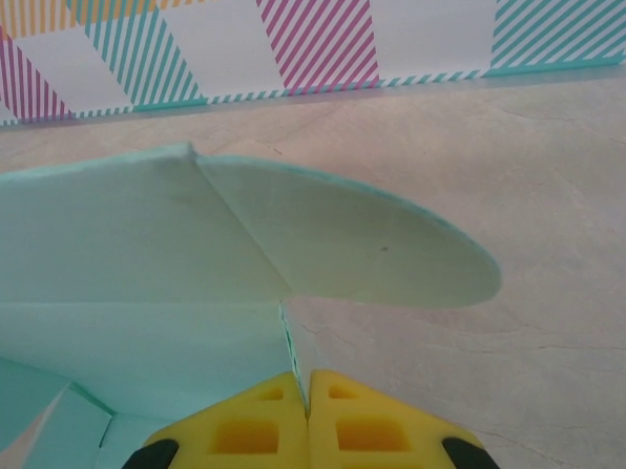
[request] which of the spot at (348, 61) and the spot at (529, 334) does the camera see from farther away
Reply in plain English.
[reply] Between the spot at (348, 61) and the spot at (529, 334), the object deeper in the scene is the spot at (348, 61).
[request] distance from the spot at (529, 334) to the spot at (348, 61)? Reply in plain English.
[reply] The distance separating the spot at (529, 334) and the spot at (348, 61) is roughly 257 millimeters.
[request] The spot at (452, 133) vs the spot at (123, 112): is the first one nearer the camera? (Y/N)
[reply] Y.
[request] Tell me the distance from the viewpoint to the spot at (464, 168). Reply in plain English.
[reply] Measured from the camera, the spot at (464, 168) is 265 millimeters away.
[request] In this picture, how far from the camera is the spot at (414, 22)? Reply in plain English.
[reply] The spot at (414, 22) is at a depth of 312 millimeters.
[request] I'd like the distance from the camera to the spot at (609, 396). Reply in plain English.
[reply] The scene depth at the spot at (609, 396) is 174 millimeters.
